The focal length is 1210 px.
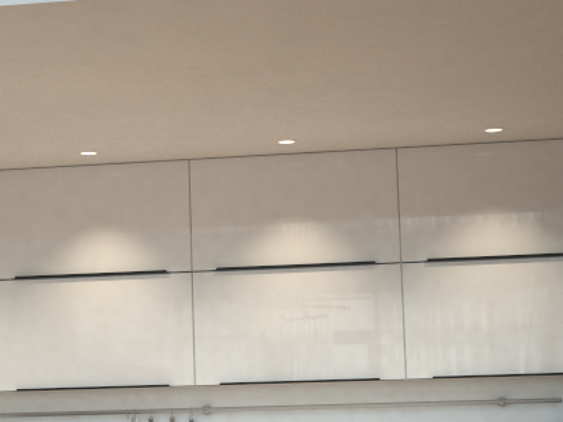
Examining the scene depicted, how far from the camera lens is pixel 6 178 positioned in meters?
5.15

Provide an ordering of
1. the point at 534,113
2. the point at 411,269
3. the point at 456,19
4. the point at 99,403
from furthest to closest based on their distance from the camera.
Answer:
the point at 99,403 → the point at 411,269 → the point at 534,113 → the point at 456,19

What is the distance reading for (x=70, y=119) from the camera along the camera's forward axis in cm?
431

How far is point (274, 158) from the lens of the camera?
5.07 metres

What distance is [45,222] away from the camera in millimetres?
5110

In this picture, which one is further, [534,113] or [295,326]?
[295,326]

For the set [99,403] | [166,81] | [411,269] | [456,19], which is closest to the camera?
[456,19]

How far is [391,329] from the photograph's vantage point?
4.92 m

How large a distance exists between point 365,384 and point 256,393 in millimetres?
470

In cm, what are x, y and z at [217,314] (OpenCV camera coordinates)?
(-27, 43, 499)

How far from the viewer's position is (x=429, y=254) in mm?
4949

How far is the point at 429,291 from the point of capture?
4927mm

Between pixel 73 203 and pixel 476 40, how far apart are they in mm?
2173

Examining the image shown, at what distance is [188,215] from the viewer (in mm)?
5059

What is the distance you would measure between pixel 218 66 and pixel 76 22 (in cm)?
60

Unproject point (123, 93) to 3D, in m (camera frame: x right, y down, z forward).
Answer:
(-0.52, -0.38, 3.98)

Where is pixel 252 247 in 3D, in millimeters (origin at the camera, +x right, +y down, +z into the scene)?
(-120, 151, 5016)

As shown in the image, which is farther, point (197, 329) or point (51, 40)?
point (197, 329)

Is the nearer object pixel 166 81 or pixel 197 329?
pixel 166 81

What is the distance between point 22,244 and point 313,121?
1.44m

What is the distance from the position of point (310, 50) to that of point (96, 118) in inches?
41.4

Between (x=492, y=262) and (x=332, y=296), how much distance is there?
66 centimetres

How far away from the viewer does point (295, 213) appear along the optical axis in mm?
5023
